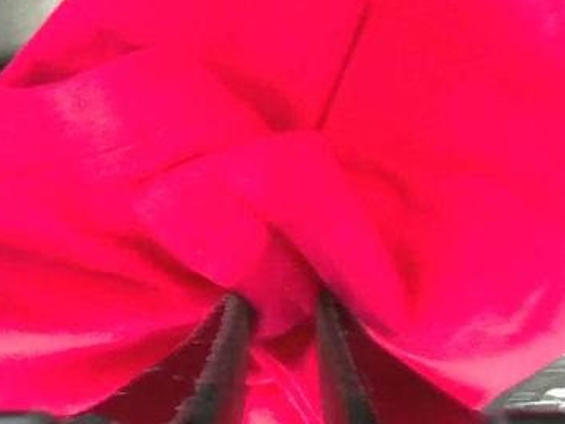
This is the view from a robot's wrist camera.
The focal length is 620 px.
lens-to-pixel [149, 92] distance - 5.3 in.
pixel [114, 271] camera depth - 5.7 in.
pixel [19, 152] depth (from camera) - 5.4 in.
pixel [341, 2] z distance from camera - 5.2 in.
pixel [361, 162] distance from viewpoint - 5.6 in.
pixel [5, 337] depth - 5.6 in.
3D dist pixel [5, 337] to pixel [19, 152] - 1.7 in.
